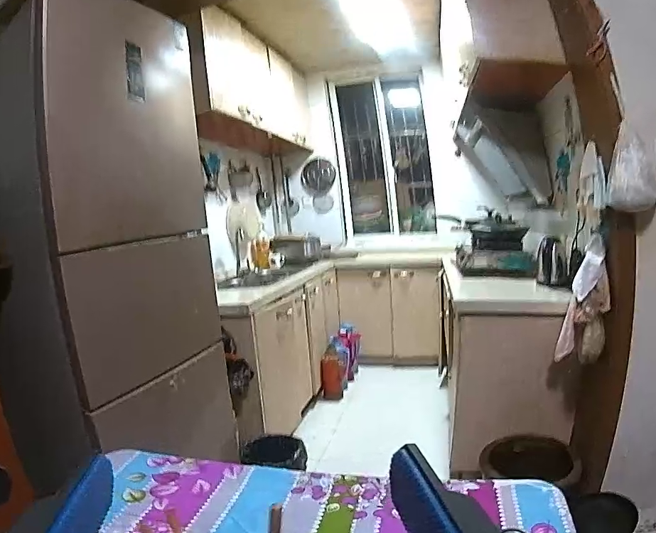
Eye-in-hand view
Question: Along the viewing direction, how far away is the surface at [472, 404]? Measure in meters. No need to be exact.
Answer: I'd say 1.56m.

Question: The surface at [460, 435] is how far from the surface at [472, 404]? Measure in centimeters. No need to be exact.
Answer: Best guess: 15cm.

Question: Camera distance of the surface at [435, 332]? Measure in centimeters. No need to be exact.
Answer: Its depth is about 300cm.

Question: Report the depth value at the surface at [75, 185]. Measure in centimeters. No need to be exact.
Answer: The surface at [75, 185] sits about 81cm away.

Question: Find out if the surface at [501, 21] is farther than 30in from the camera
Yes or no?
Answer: Yes

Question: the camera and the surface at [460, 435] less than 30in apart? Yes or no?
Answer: No

